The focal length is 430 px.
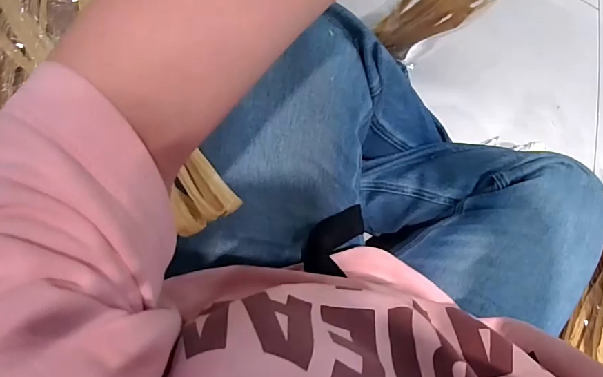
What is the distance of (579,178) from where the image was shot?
0.447 metres

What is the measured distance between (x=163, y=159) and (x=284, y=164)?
0.773 feet

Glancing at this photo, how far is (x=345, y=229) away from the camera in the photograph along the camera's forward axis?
1.400ft

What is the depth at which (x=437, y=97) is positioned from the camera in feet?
2.273

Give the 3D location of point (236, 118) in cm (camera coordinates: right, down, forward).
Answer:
(-6.2, -6.4, 39.0)

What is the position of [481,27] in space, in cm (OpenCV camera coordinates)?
(31.1, -30.4, 69.3)

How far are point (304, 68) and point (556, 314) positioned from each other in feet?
1.260

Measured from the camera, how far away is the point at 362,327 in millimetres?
212

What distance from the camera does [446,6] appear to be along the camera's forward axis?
0.431 meters

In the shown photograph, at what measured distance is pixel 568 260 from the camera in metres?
0.409

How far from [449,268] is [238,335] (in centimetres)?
32.4

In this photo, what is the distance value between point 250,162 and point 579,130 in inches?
27.72

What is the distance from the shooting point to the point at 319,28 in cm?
41.5

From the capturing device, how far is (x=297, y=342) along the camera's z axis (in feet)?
0.558

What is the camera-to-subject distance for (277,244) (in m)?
0.385

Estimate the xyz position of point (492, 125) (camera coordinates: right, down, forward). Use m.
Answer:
(0.337, -0.118, 0.705)
